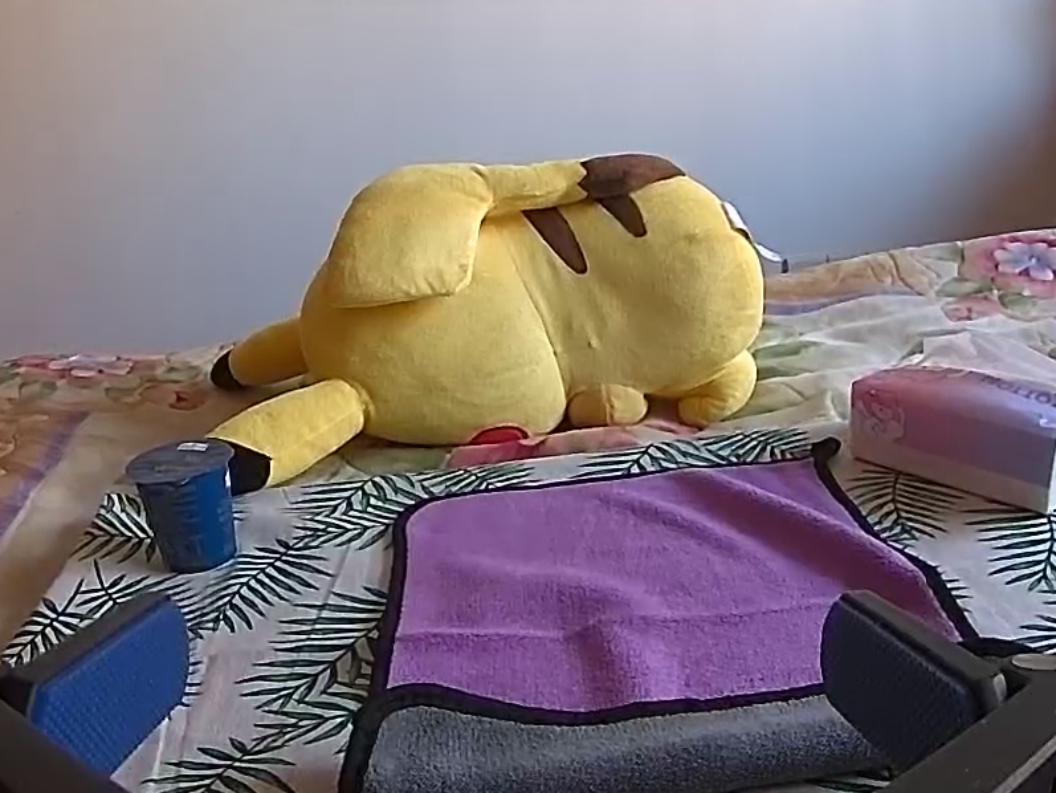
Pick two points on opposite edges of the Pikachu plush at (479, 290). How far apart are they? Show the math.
Actual span: about 21.1 cm
Edge pixels: (463, 164), (498, 426)
Apparent span = sqrt((498 - 463)^2 + (426 - 164)^2) = 264 px
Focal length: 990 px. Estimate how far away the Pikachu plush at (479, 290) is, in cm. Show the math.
Distance = focal length * actual span / apparent span = 990 * 21.1 / 264 = 79.1 cm
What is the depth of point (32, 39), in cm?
162.5
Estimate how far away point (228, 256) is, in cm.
178.1
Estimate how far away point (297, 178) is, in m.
1.74
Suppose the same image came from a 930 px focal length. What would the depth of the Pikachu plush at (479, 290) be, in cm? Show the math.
Distance = focal length * actual span / apparent span = 930 * 21.1 / 264 = 74.3 cm
